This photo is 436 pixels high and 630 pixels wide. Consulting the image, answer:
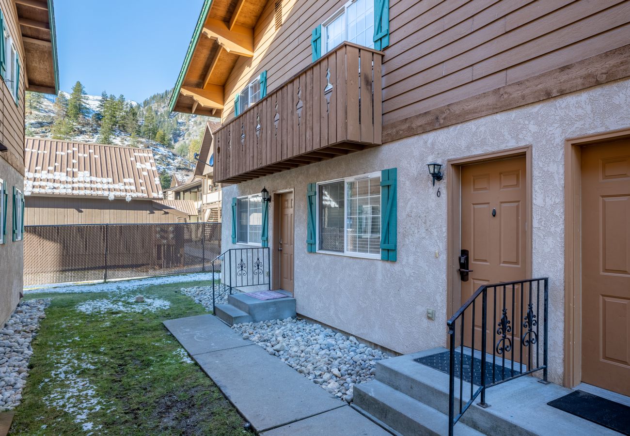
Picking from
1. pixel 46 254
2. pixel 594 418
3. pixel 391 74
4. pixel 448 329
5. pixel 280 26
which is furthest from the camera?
pixel 46 254

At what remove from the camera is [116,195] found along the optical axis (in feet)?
48.1

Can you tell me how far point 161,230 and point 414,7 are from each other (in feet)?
37.6

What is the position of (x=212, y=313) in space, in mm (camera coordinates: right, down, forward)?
(-2000, 1849, 7402)

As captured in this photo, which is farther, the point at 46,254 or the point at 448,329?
the point at 46,254

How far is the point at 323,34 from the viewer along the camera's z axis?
20.6 ft

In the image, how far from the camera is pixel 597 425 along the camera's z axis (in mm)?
2385

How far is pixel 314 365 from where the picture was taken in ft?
14.9

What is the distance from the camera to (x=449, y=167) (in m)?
4.02

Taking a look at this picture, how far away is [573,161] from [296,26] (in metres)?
5.63

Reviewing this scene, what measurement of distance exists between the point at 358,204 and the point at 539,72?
272cm

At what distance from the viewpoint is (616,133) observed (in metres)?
2.75

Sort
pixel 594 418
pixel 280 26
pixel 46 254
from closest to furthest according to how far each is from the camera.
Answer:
pixel 594 418, pixel 280 26, pixel 46 254

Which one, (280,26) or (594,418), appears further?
(280,26)

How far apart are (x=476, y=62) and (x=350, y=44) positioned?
4.88 feet

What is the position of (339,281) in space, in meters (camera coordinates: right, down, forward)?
(0.36, 0.94, 5.68)

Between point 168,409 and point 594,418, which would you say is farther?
point 168,409

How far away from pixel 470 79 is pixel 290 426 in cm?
370

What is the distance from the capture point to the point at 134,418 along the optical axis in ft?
11.1

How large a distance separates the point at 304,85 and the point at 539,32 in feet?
9.74

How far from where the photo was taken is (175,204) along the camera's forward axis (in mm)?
26734

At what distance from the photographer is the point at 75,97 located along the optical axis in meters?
67.5

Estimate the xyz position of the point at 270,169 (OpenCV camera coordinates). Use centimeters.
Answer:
(-84, -90, 712)
